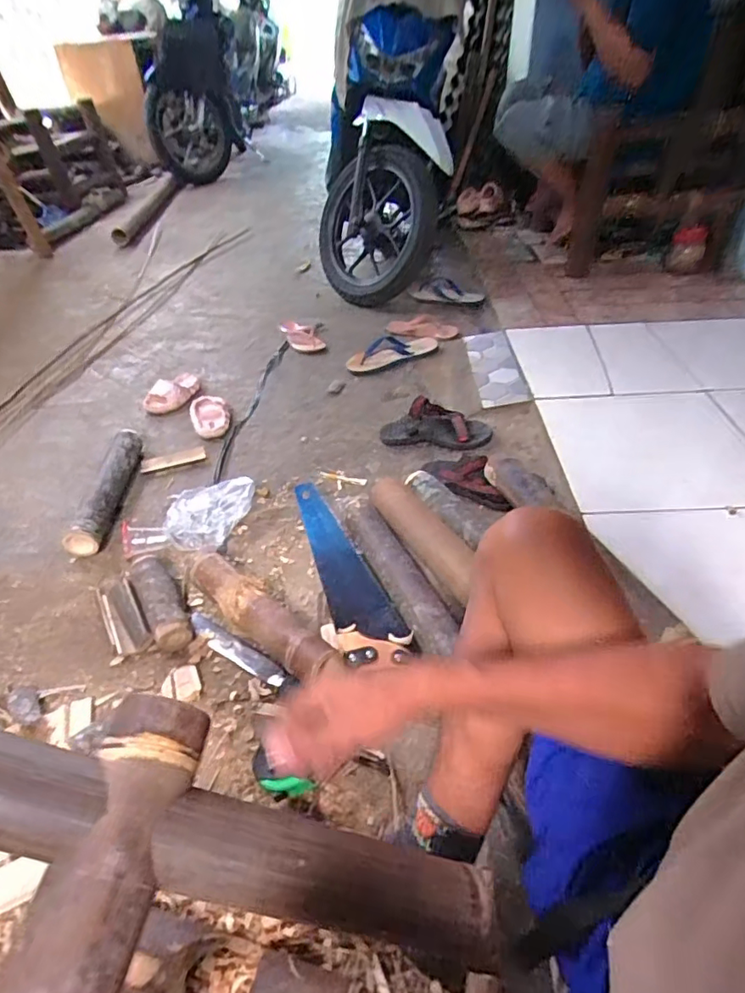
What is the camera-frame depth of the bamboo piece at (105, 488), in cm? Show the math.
Edge pixels: (138, 434), (75, 558)
True span parallel to the image plane ≈ 29.9 cm
Apparent span = √((138 - 75)² + (558 - 434)²) = 139 px
Focal length ≈ 540 px
Depth = focal length × true span / apparent span = 540 × 29.9 / 139 = 116.2 cm
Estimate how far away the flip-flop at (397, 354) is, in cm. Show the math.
Edge pixels: (346, 367), (435, 339)
True span parallel to the image plane ≈ 27.3 cm
Apparent span = √((435 - 346)² + (367 - 339)²) = 93 px
Depth = focal length × true span / apparent span = 540 × 27.3 / 93 = 158.5 cm
